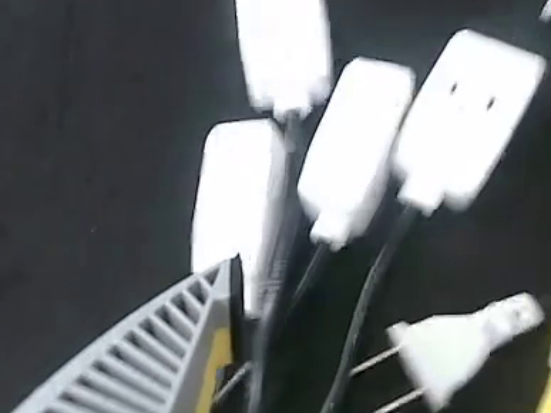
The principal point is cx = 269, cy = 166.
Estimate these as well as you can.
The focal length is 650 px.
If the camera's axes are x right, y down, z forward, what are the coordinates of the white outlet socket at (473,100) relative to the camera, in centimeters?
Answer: (6.4, -2.1, 20.3)
